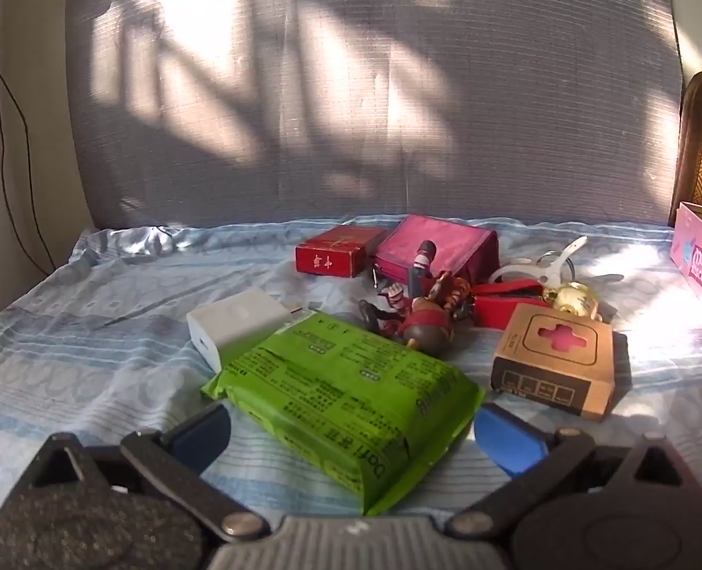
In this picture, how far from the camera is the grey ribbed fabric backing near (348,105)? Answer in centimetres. approximately 38.1 cm
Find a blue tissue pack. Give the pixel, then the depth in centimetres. not in view
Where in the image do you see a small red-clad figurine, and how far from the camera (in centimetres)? (421,308), 23.7 cm
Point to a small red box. (333,256)
